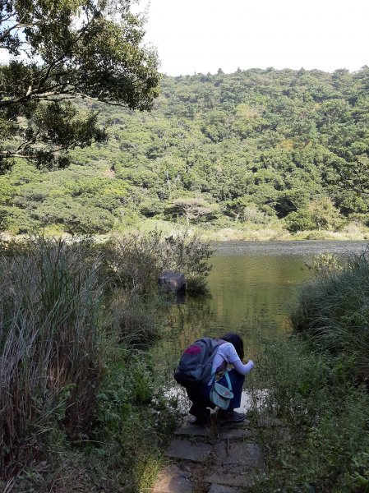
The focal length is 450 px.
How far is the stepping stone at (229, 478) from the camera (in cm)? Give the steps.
Edges: (205, 477), (253, 480)
True size ≈ 27.8 cm
Size in the image = √((253 − 205)² + (480 − 477)²) = 48 px
Depth = focal length × true size ÷ size in the image = 450 × 27.8 ÷ 48 = 260.6 cm
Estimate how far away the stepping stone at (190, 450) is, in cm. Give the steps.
Edges: (168, 447), (209, 454)
True size ≈ 27.8 cm
Size in the image = √((209 − 168)² + (454 − 447)²) = 42 px
Depth = focal length × true size ÷ size in the image = 450 × 27.8 ÷ 42 = 297.9 cm
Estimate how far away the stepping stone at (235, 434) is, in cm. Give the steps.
Edges: (219, 435), (251, 432)
True size ≈ 22.4 cm
Size in the image = √((251 − 219)² + (435 − 432)²) = 32 px
Depth = focal length × true size ÷ size in the image = 450 × 22.4 ÷ 32 = 315.0 cm
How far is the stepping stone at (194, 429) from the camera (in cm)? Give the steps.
Edges: (176, 430), (209, 433)
True size ≈ 24.3 cm
Size in the image = √((209 − 176)² + (433 − 430)²) = 33 px
Depth = focal length × true size ÷ size in the image = 450 × 24.3 ÷ 33 = 331.4 cm
